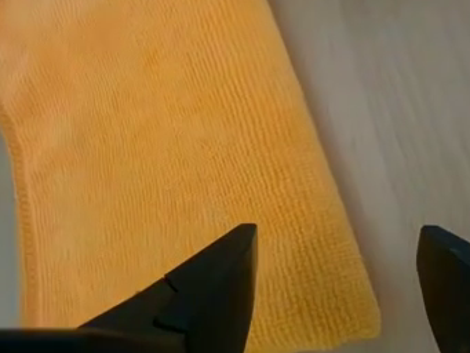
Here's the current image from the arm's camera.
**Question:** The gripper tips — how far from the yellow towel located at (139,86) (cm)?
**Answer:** 12.1 centimetres

